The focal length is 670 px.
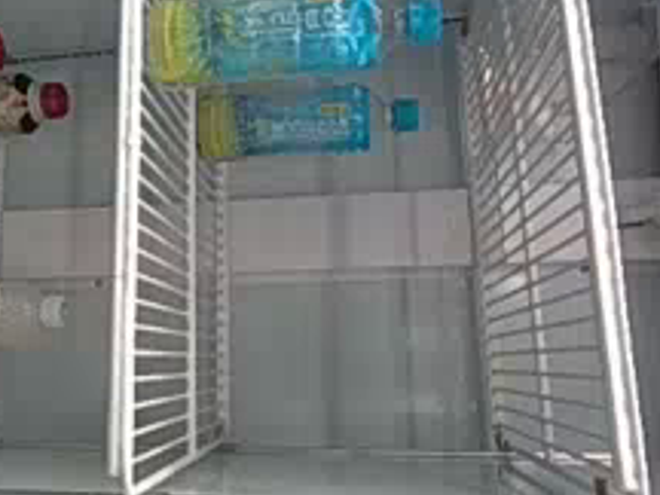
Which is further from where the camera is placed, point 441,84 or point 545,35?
point 441,84

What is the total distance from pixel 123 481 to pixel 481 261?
455 mm

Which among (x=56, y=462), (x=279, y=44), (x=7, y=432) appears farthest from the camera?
(x=7, y=432)

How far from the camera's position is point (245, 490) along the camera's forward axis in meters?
0.462

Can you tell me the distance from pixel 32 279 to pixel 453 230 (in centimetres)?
48.6

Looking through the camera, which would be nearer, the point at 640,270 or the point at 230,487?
the point at 230,487

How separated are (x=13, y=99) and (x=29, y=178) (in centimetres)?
16.3

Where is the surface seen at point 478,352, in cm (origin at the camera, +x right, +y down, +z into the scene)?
(15.0, 11.0, 73.2)

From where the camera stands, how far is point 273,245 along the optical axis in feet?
2.448

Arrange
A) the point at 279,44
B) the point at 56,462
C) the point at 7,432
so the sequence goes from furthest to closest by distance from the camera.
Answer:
the point at 7,432
the point at 56,462
the point at 279,44

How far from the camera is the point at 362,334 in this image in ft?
2.416

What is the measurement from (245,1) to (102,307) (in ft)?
1.396

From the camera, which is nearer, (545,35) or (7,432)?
(545,35)

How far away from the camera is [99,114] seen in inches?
30.40

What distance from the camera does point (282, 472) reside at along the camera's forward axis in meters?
0.551

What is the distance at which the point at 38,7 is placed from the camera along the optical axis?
0.667 metres

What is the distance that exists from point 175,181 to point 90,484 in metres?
0.253

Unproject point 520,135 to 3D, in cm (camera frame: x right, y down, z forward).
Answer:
(14.8, -8.9, 55.5)

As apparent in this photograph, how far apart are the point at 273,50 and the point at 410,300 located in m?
0.365

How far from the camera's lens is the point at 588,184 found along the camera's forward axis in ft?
1.320

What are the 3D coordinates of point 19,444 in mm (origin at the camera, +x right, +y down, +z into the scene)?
(-342, 219, 693)

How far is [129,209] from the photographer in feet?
1.350

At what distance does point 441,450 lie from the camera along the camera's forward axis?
2.321 ft
